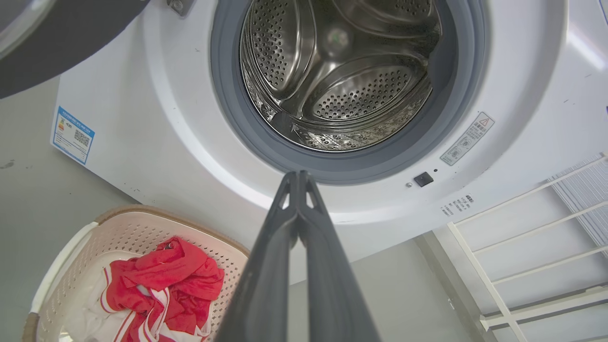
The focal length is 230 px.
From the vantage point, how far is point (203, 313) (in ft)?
1.469

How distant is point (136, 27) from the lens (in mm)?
277

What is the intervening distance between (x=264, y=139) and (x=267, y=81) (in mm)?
390

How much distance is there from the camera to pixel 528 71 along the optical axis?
10.00 inches

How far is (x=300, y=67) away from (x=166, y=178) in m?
0.460

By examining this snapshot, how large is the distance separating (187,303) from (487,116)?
1.880ft

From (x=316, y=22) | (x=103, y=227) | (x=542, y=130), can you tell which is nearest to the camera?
(x=542, y=130)

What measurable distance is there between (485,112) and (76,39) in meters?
0.467

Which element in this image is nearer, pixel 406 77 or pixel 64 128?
pixel 64 128

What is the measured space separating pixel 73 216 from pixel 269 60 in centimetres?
58.0

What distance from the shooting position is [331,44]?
62.1 cm

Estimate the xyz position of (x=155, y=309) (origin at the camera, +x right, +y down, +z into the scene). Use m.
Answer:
(-0.228, 0.228, 0.356)

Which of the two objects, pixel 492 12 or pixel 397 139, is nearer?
pixel 492 12

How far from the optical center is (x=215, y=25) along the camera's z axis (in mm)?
281

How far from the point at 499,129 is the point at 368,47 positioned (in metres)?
0.420

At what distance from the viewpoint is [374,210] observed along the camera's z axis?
414 millimetres

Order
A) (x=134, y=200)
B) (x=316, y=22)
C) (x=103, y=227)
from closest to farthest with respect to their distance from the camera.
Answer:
(x=103, y=227)
(x=134, y=200)
(x=316, y=22)

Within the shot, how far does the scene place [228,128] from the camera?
0.367m

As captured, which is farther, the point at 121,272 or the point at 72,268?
the point at 121,272

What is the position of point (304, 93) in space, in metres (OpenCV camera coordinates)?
(0.008, -0.217, 0.713)

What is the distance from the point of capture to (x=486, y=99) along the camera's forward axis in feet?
0.932

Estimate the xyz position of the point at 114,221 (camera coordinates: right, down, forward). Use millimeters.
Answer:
(-286, 86, 348)

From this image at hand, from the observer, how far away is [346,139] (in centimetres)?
70.8
